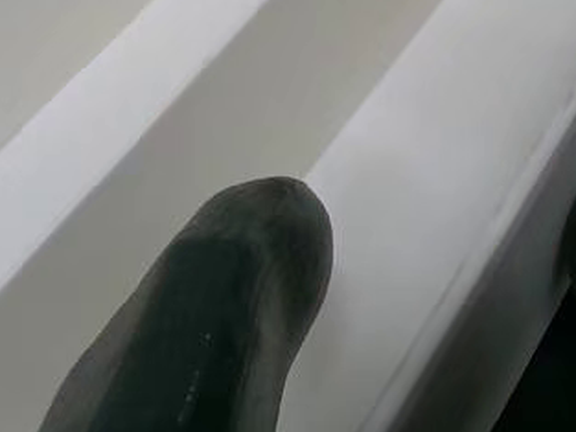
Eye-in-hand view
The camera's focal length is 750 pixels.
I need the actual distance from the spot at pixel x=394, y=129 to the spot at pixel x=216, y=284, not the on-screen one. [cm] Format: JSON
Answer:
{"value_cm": 6.4}
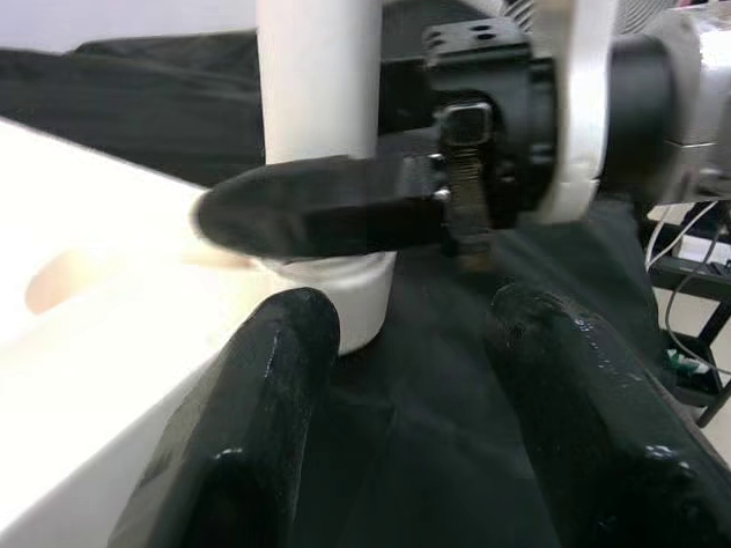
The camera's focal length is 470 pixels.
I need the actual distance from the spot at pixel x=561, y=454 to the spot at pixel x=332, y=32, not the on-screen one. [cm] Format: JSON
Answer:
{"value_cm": 11.4}
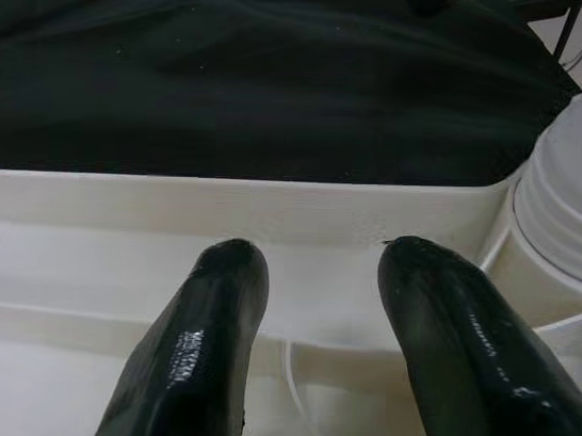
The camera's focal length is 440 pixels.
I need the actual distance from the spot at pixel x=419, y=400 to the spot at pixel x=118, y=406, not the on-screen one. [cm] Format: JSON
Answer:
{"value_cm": 5.5}
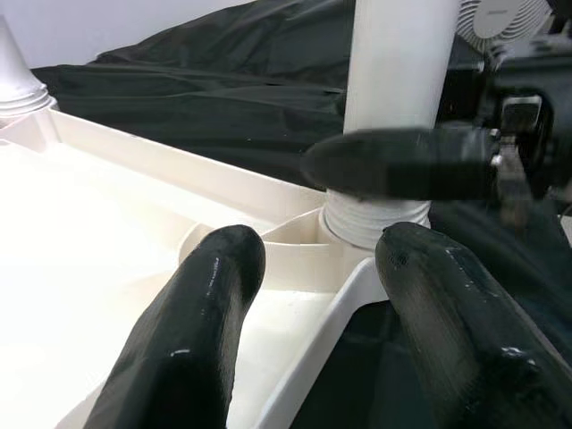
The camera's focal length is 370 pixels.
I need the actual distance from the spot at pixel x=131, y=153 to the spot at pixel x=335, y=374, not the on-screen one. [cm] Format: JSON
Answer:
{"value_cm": 22.5}
